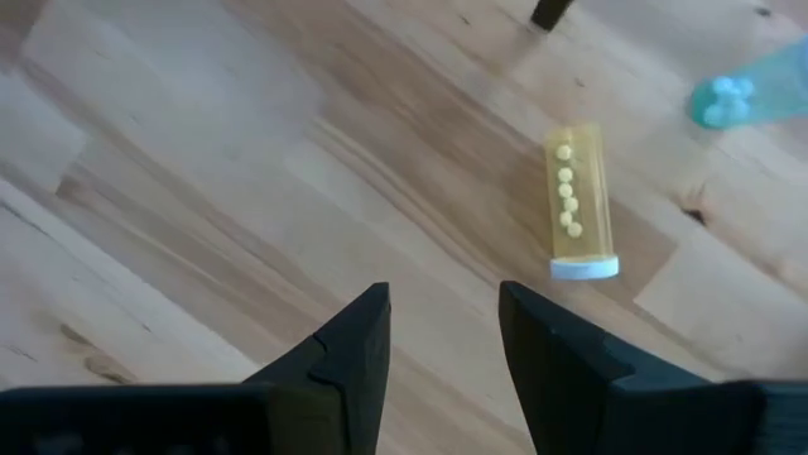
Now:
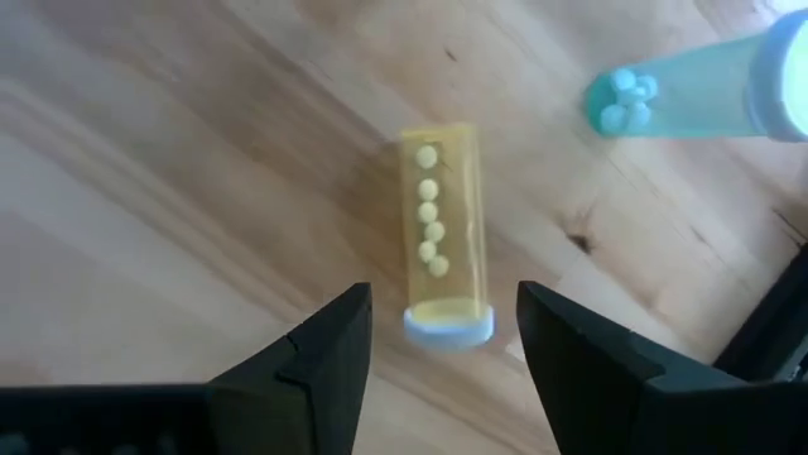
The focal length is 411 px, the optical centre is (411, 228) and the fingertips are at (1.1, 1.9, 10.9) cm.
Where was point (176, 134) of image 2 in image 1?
[406, 147]
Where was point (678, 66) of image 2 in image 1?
[770, 64]
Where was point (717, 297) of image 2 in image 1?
out of view
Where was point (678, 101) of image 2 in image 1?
[774, 92]
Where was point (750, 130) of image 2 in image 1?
out of view
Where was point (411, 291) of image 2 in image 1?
[555, 247]
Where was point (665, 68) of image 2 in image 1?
[758, 68]
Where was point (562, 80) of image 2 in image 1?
[668, 92]
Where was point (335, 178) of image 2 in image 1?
[501, 172]
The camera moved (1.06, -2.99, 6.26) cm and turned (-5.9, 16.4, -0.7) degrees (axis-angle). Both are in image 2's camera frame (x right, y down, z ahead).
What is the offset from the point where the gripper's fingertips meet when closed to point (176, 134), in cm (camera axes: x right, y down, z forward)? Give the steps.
In image 1: (406, 147)
Lens distortion: small
Without the rotation = (406, 147) rotated by (5.9, -16.4, 0.7) degrees = (284, 96)
Disparity in x = 284 - 176 = 108 px
Pixels from centre = 284 - 411 = -127 px
Depth = (focal length · move right - pixels from centre · move ahead) / disparity = (411 · 1.06 - (-127) · 6.26) / 108 = (435.66 - (-795.02)) / 108 = 1230.68 / 108 = 11.4 cm
Right of the camera = (x - centre x) · depth / focal length = (176 - 411) · 11.4 / 411 = -6.5 cm
Down from the camera = (y - centre y) · depth / focal length = (134 - 228) · 11.4 / 411 = -2.6 cm
Offset = (right, down, depth) - fingertips = (-6.5, -2.6, 11.4) - (1.1, 1.9, 10.9) = (-7.6, -4.5, 0.5) cm
Would the fingertips close on that exact spot? no
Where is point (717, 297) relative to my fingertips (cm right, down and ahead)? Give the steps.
In image 1: out of view, so can't triangulate
Estimated depth ≈ 16.8 cm
Right of the camera ≈ 12.7 cm
Down from the camera ≈ 2.9 cm
Offset = (right, down, depth) - fingertips = (12.7, 2.9, 16.8) - (1.1, 1.9, 10.9) = (11.6, 1.0, 5.9) cm
Would the fingertips close on that exact spot? no
